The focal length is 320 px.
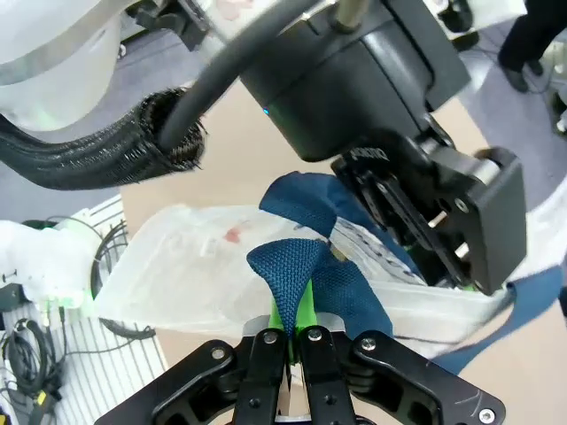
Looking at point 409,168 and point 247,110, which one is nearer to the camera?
point 409,168

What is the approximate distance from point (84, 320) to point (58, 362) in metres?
0.132

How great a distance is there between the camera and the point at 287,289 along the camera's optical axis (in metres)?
0.124

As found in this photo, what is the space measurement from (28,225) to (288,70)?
2.396 feet

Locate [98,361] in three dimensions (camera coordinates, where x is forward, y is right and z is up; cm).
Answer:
(56.5, -40.1, -30.9)

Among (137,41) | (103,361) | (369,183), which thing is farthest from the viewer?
(137,41)

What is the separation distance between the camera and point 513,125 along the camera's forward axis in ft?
4.585

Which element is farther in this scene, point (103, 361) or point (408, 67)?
point (103, 361)

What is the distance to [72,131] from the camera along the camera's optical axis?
179.9 centimetres

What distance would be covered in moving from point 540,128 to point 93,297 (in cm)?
217.3

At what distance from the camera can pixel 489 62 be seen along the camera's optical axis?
1521 mm

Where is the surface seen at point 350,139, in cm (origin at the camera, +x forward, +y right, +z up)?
(12.3, 2.6, 3.2)

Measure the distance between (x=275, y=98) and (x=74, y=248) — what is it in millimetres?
662

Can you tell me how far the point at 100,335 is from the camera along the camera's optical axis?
581mm

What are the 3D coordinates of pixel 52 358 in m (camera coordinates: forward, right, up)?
(0.547, -0.530, -0.318)

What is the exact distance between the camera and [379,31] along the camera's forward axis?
10.7 cm

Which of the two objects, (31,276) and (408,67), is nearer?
(408,67)

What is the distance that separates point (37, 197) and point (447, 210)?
7.693 feet

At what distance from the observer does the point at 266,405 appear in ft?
0.245

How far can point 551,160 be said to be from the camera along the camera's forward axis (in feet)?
4.350

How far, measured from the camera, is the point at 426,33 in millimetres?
114

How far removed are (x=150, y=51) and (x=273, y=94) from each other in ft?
7.563

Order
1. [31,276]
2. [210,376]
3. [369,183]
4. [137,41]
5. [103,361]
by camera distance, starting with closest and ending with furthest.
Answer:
[210,376] < [369,183] < [31,276] < [103,361] < [137,41]
